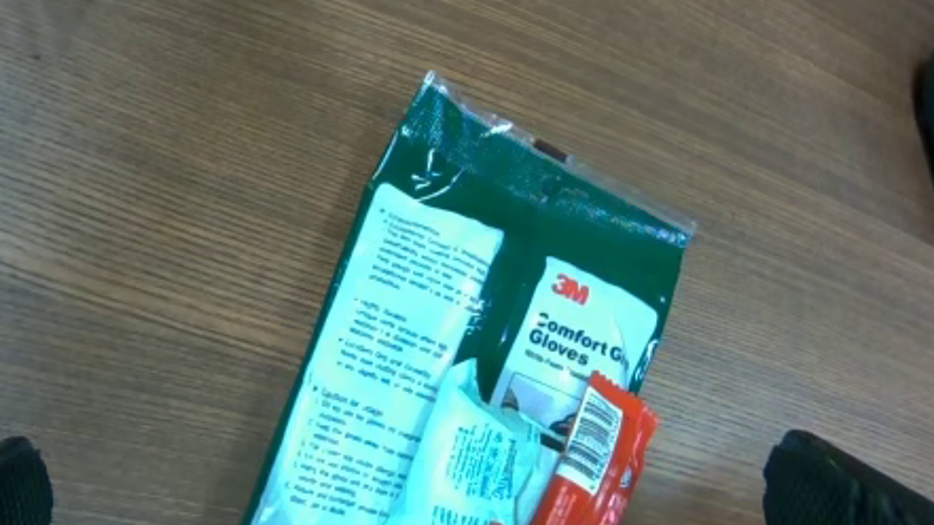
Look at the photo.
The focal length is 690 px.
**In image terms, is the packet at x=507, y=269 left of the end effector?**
No

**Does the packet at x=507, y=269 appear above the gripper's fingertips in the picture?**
Yes

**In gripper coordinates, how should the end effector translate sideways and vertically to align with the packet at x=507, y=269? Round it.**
Right by 4 cm, down by 6 cm

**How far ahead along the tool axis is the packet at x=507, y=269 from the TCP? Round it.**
Approximately 16 cm

